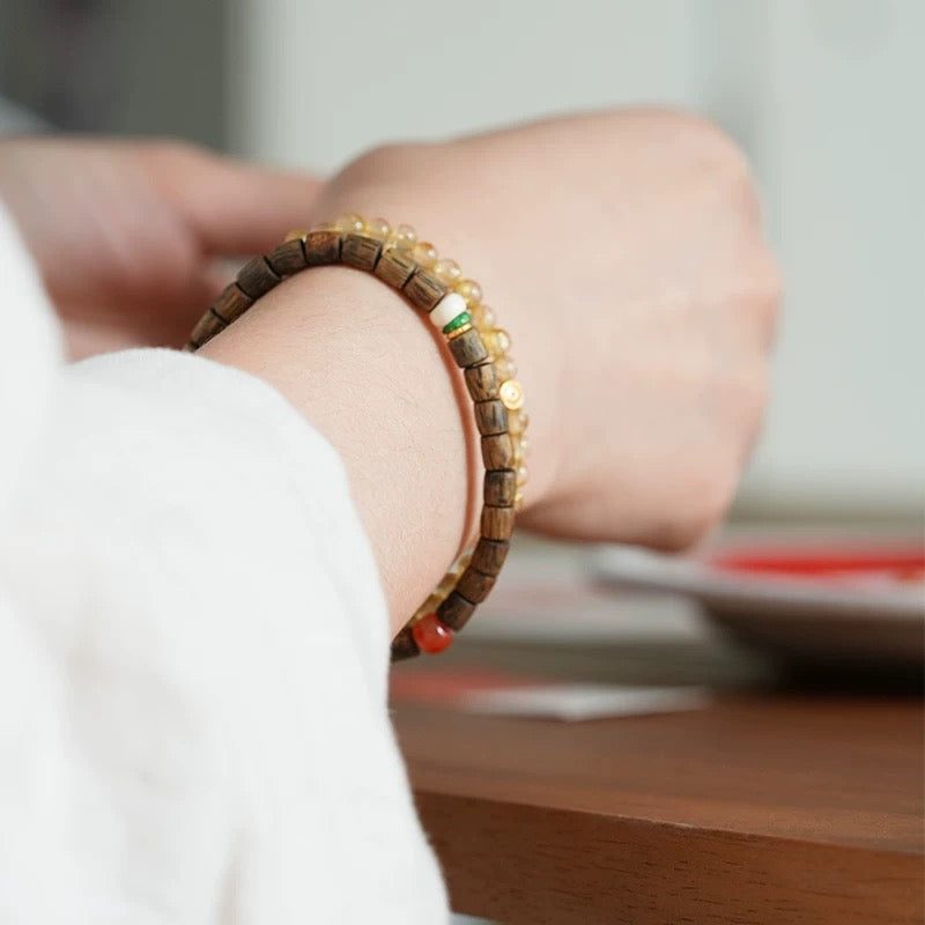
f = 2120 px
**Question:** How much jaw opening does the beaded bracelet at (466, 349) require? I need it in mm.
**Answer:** 56

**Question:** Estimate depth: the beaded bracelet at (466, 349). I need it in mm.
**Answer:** 300

